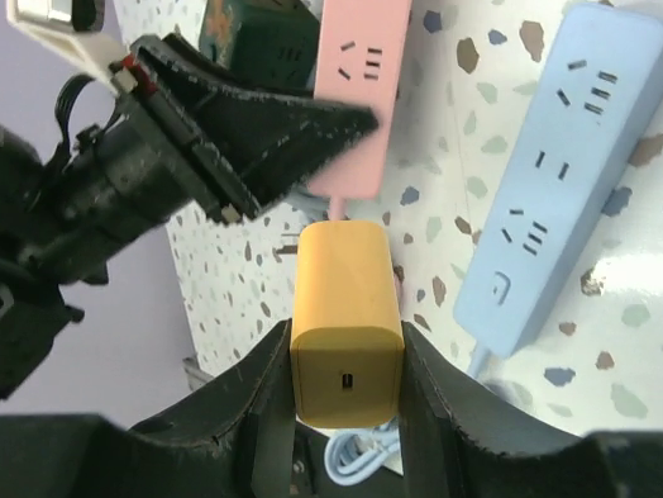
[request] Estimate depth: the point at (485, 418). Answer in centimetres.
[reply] 7.4 centimetres
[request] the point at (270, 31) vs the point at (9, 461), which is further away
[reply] the point at (270, 31)
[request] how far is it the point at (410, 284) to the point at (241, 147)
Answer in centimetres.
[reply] 16.1 centimetres
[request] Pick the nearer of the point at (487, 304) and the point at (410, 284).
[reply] the point at (487, 304)
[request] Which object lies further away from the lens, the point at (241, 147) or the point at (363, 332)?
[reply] the point at (241, 147)
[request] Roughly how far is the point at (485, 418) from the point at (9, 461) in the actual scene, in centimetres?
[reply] 6.2 centimetres
